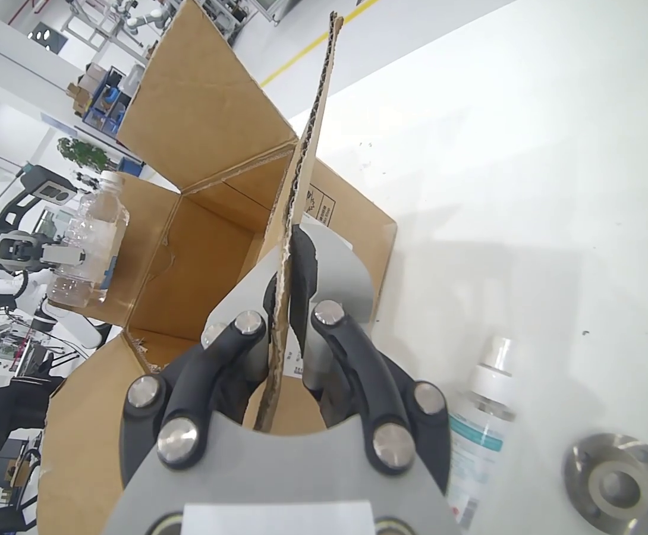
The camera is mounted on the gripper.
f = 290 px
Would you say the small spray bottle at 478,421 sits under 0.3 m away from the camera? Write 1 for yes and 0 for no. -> 1
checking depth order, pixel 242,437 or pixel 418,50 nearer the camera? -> pixel 242,437
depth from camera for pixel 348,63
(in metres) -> 1.724 m
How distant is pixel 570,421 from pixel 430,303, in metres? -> 0.126 m
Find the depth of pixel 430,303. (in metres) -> 0.281 m
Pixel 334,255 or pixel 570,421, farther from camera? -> pixel 570,421
